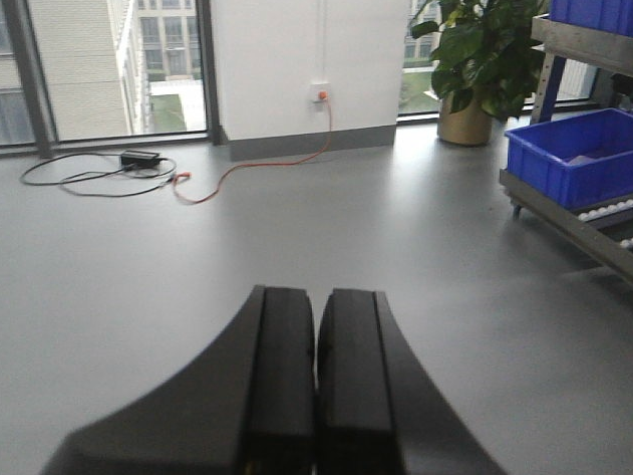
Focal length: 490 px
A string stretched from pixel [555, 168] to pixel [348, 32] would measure one hundred fourteen centimetres.
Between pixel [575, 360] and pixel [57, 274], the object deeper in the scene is pixel [57, 274].
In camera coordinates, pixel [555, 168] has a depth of one hundred seventy-two centimetres.
